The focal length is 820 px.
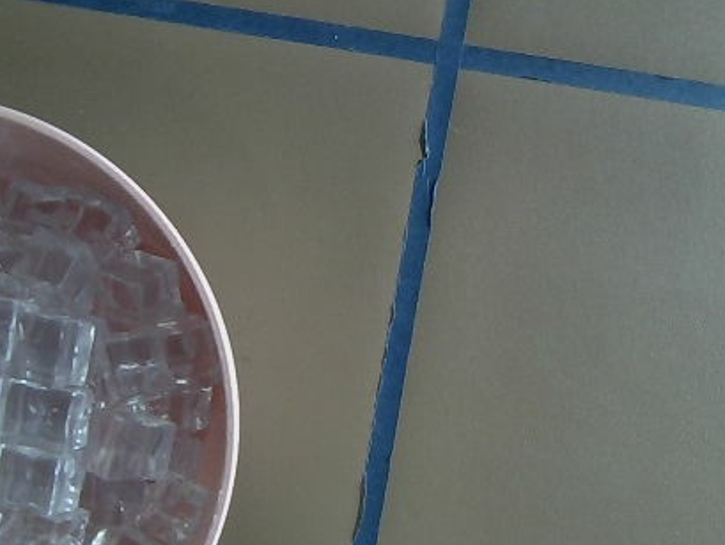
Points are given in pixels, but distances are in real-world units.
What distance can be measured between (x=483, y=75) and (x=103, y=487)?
222mm

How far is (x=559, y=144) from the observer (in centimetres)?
34.4

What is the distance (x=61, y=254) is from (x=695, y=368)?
25.5 cm

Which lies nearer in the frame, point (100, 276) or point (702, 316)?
point (100, 276)

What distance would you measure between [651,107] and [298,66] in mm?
148

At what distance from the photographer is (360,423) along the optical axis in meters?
0.343

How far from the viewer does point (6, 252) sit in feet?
0.995

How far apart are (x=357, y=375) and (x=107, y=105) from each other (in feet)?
0.509

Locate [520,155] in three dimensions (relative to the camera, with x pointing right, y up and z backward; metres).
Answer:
(0.066, 0.049, -0.344)

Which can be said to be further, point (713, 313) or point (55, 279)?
point (713, 313)

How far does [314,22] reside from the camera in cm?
35.0

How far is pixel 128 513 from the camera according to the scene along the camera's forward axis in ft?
0.977

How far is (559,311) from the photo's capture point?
341mm

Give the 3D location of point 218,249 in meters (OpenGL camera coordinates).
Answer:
(-0.061, 0.010, -0.349)

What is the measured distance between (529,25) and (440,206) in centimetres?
8.3

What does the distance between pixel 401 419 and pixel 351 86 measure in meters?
0.141

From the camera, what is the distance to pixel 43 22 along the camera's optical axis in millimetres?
357

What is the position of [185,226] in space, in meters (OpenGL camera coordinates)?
(-0.075, 0.019, -0.350)

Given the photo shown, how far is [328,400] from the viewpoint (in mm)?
344

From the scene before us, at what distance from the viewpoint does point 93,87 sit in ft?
1.164
